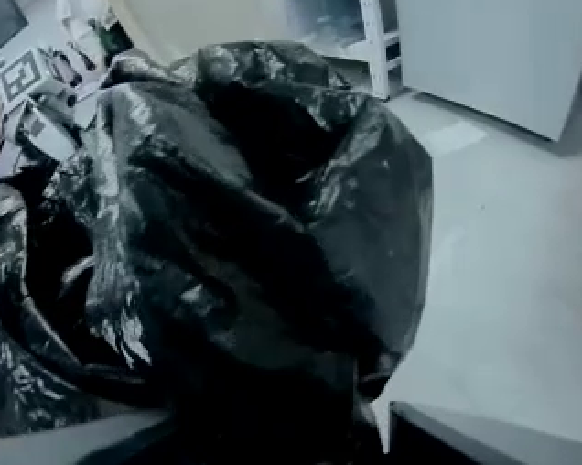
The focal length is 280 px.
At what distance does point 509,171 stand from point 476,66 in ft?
0.98

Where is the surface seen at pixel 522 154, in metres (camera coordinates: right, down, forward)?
(0.611, -0.225, 0.601)

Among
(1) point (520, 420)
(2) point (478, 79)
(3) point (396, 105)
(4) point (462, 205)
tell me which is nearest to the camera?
(1) point (520, 420)

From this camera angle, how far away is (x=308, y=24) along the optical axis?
0.86m

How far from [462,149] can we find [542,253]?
360mm

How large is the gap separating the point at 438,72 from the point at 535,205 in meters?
0.49

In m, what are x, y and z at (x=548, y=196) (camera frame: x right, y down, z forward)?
(0.593, -0.101, 0.501)

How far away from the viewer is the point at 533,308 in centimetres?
37.6

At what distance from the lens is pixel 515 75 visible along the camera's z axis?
535 mm

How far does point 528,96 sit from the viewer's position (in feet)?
1.75

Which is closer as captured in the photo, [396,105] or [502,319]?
[502,319]

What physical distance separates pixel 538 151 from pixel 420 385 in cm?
70.3

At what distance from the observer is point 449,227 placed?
535 mm

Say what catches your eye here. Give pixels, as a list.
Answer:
- bag (240, 227)

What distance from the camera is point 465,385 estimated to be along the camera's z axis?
1.128ft

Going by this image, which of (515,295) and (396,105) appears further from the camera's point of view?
(396,105)

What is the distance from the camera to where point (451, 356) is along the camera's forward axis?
380mm

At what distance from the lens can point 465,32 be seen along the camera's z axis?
571 mm
